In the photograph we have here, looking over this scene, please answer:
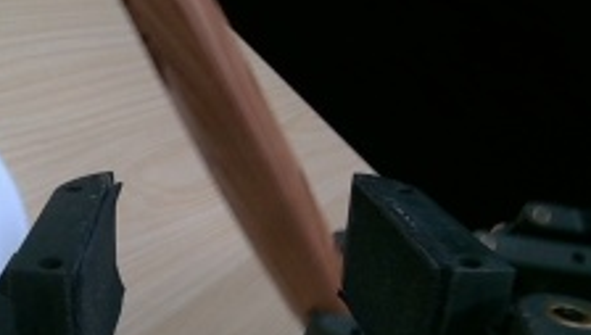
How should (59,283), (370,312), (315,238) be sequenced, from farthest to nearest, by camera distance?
(315,238)
(370,312)
(59,283)

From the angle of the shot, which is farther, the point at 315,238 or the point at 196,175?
the point at 196,175

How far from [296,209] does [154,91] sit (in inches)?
10.18

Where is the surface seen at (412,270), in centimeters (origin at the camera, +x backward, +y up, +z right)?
(-8.7, -1.5, 1.7)

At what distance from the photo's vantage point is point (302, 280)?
151 millimetres

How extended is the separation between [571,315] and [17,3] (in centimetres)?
36.4

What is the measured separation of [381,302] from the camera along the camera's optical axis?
0.322ft

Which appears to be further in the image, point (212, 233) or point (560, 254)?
point (212, 233)

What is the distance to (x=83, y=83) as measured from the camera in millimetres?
335

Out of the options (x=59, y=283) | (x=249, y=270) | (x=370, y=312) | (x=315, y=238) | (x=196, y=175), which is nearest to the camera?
(x=59, y=283)

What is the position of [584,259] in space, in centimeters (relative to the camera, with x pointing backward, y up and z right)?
(-17.0, -2.6, 7.8)

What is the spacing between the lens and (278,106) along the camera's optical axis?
458mm

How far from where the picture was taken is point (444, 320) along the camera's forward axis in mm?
82

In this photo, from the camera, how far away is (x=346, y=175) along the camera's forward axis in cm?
45.0

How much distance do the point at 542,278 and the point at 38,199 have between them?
0.21m

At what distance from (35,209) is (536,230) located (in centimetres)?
20.1

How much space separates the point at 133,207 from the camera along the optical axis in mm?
290

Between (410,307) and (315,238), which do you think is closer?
(410,307)

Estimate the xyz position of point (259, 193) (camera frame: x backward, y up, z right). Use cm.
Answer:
(-13.4, -0.6, -0.9)

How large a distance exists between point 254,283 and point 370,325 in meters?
0.21

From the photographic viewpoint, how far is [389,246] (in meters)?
0.10

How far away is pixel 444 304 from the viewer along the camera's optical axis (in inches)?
3.20
